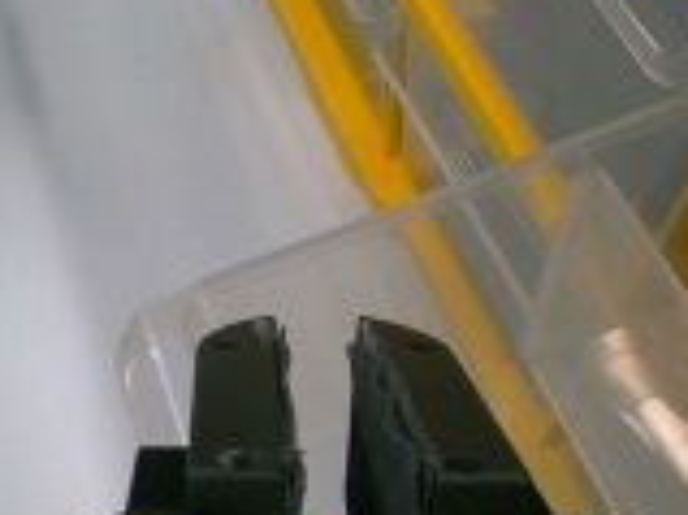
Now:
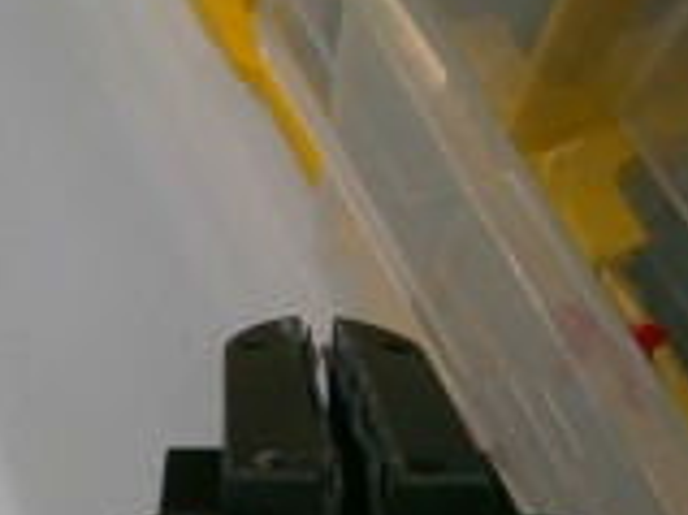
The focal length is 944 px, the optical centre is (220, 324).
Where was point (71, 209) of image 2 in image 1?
hidden
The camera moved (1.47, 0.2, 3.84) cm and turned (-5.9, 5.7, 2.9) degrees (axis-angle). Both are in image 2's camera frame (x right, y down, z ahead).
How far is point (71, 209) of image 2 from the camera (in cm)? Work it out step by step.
Match in image 1: hidden, so can't triangulate
Estimated depth ≈ 31.8 cm
